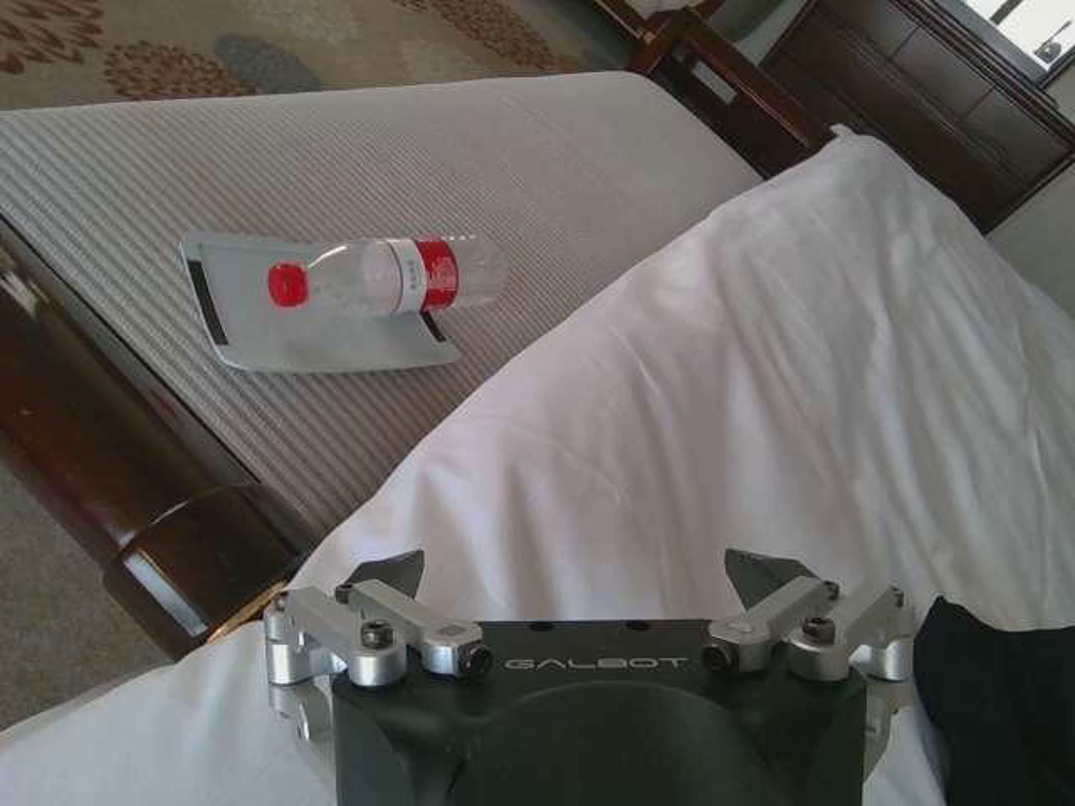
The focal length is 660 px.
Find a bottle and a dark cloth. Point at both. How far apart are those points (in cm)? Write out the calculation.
Bottle: at (378, 276), depth ≈ 53.4 cm
Dark cloth: at (995, 689), depth ≈ 34.3 cm
Gap in the image plane ≈ 44.7 cm
Depth gap = 53.4 - 34.3 = 19.1 cm
Total distance = √(gap in the image plane² + depth gap²) = √(44.7² + 19.1²) = 48.6 cm
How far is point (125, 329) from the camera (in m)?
0.440
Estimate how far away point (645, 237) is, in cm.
95.1
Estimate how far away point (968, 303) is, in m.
0.915
